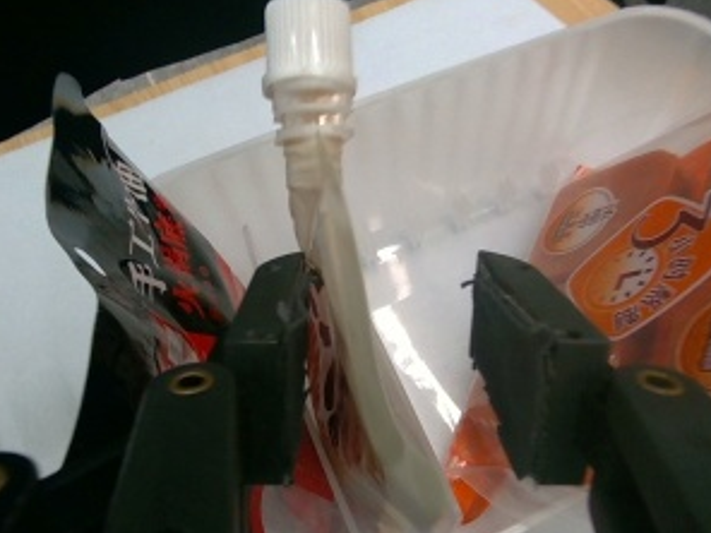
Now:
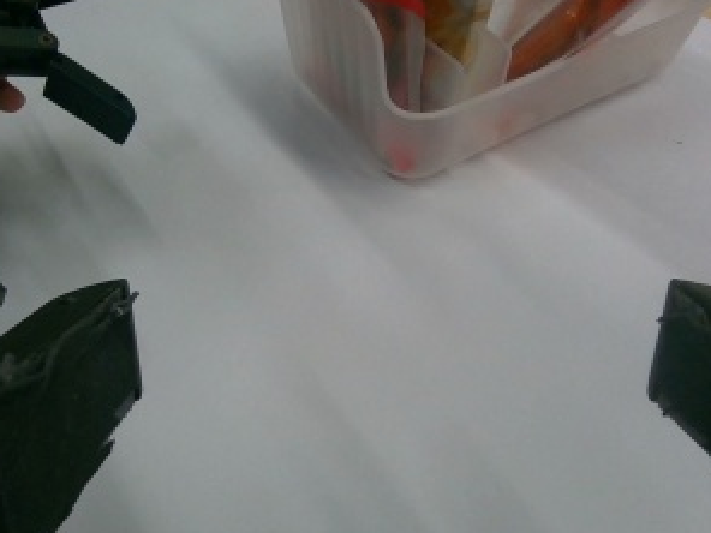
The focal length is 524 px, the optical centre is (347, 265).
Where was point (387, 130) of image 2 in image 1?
out of view
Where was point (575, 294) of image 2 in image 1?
out of view
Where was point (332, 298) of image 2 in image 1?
out of view
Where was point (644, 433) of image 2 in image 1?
out of view
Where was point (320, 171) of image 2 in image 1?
hidden
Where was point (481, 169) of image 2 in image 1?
out of view
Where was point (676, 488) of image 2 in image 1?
out of view
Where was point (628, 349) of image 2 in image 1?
out of view
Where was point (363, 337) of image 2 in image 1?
out of view
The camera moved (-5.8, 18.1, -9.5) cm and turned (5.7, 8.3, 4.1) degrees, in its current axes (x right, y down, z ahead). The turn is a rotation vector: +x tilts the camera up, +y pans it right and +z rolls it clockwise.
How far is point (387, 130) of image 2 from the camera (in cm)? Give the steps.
In image 1: out of view, so can't triangulate
Depth by eye ≈ 24.6 cm
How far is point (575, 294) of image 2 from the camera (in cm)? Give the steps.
In image 1: out of view, so can't triangulate
Depth by eye ≈ 23.3 cm
